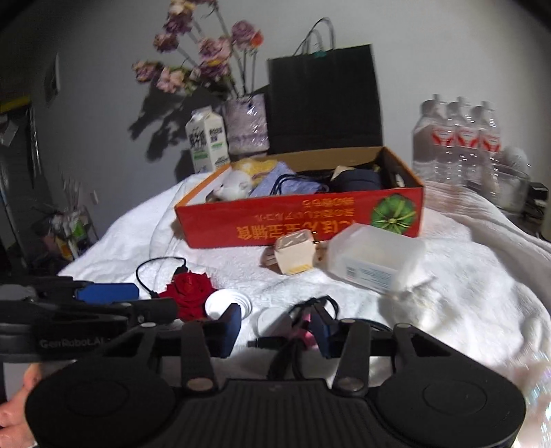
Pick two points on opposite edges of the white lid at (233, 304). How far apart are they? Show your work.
Real span ~ 4.0 cm
Edge pixels: (205, 304), (251, 304)
Apparent span = 251 - 205 = 46 px
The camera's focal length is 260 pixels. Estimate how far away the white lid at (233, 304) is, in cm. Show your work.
Distance from the camera = focal length * real span / apparent span = 260 * 4.0 / 46 = 22.6 cm
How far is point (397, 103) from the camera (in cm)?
48.1
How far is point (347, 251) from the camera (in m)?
0.229
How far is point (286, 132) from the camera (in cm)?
53.9
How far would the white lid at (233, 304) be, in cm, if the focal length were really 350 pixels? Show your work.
Distance from the camera = focal length * real span / apparent span = 350 * 4.0 / 46 = 30.4 cm
